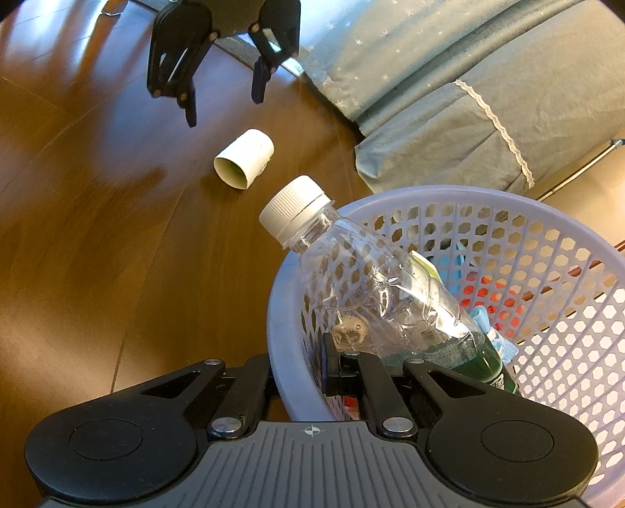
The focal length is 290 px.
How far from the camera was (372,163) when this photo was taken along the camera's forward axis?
740 millimetres

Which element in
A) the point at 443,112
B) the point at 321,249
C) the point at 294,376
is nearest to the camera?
the point at 294,376

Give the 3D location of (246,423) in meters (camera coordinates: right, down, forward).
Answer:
(-0.013, 0.041, 0.038)

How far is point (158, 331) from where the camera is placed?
15.3 cm

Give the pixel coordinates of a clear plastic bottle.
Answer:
[371, 289]

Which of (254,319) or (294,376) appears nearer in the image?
(294,376)

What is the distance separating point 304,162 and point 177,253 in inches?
14.41

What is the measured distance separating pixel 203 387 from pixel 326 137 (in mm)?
759

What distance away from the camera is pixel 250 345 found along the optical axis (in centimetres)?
20.9

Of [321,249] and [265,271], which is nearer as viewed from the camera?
[321,249]

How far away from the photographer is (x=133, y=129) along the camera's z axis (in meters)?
0.21

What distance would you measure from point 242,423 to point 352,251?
94mm

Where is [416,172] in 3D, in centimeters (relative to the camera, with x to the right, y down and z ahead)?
(40.1, -24.2, 69.3)

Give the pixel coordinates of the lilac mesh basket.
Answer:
(281,313)

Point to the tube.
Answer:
(244, 158)

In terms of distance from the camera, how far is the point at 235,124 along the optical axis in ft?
1.21

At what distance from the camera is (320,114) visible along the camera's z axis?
0.80m

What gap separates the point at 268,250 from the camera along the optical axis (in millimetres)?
290

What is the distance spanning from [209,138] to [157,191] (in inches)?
5.55

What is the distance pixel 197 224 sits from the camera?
0.23 metres
